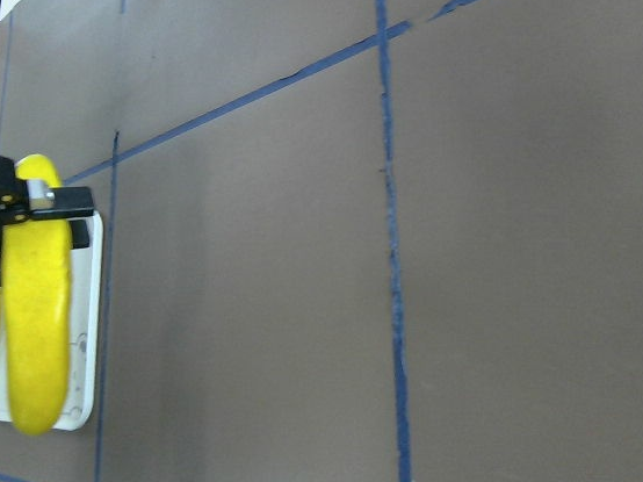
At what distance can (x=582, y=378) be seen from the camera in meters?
0.304

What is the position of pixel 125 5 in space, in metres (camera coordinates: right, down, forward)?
(-0.259, -0.313, 0.708)

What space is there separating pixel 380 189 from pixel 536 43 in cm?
14.5

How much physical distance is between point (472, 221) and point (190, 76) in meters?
0.377

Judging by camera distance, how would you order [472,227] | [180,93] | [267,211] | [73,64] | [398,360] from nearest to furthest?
[472,227], [398,360], [267,211], [180,93], [73,64]

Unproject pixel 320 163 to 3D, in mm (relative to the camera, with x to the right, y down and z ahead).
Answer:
(0, -65, 450)

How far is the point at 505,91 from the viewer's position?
35.2 cm

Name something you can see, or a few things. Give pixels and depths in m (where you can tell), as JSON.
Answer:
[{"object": "held banana", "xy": [33, 336]}, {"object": "plate", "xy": [86, 300], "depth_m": 0.669}]

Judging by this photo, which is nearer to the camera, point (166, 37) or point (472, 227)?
point (472, 227)

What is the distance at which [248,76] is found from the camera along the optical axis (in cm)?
52.4

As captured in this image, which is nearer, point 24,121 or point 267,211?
point 267,211

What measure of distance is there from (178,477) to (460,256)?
0.353 metres

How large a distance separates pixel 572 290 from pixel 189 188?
0.390m

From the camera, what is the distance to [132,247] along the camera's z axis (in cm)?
62.0

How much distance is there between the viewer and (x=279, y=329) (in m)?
0.458

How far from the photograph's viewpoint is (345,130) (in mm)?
436

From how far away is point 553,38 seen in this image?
1.101 feet

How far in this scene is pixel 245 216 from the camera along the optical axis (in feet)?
1.648
